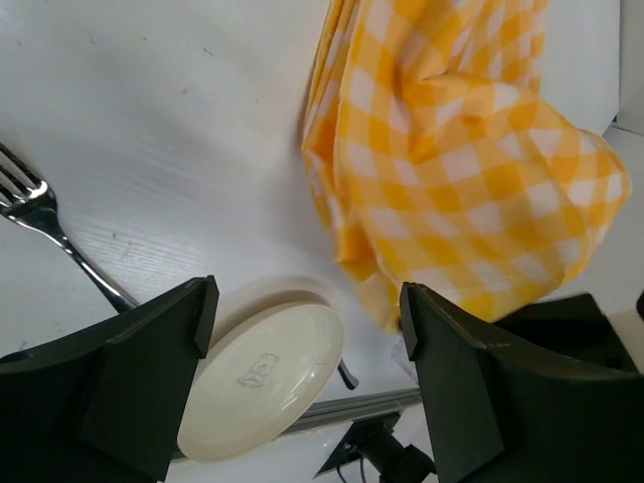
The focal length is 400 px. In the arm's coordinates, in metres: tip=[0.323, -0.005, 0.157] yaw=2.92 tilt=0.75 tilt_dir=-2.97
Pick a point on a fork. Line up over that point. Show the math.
Fork: pixel (30, 206)
Where the gripper would land: (157, 166)
Gap right in the picture ≈ -0.069 m
Gap up in the picture ≈ -0.003 m
Picture right, in the arm's axes = (cos(yaw), sin(yaw)) = (cos(2.92), sin(2.92)) = (-0.976, 0.220)
Picture up, in the arm's axes = (-sin(yaw), cos(yaw)) = (-0.220, -0.976)
Move = gap right × picture right + gap up × picture up = -0.069 × (-0.976, 0.220) + (-0.003) × (-0.220, -0.976) = (0.068, -0.012) m
Goal = tip + move = (0.323, -0.005) + (0.068, -0.012) = (0.391, -0.017) m
Distance to move = √(0.068² + (-0.012)²) = 0.069 m
Lined up before the move (within 0.02 m)? 0.069 ≥ 0.02, so no
